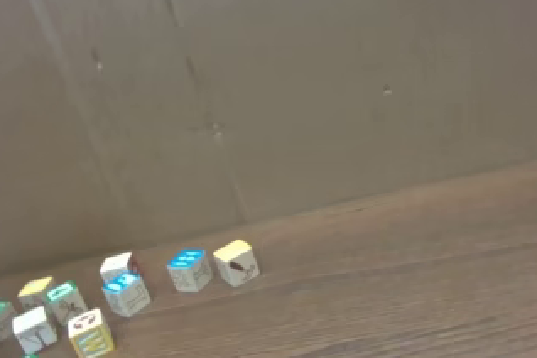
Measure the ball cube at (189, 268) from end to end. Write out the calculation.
True size ≈ 4.4 cm
Edge pixels: (182, 250), (198, 291)
Apparent size = √((198 - 182)² + (291 - 250)²) = 44 px
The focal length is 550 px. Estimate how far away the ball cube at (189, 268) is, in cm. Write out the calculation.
Depth = focal length · true size / apparent size = 550 · 4.4 / 44 = 55.0 cm
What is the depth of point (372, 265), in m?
0.490
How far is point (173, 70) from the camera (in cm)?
59.0
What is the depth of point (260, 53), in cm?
57.2
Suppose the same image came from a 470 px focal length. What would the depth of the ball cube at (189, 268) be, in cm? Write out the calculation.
Depth = focal length · true size / apparent size = 470 · 4.4 / 44 = 47.0 cm
